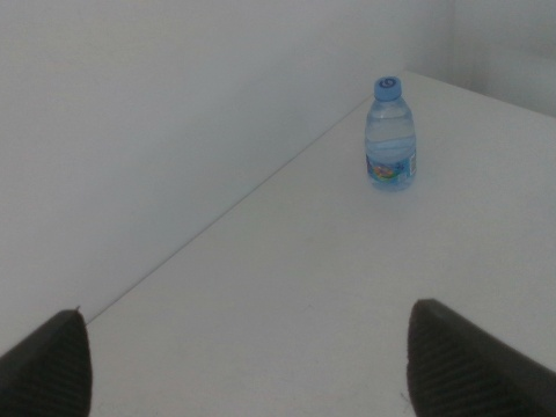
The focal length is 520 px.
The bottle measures 0.061 m across.
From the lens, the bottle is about 0.653 m away.
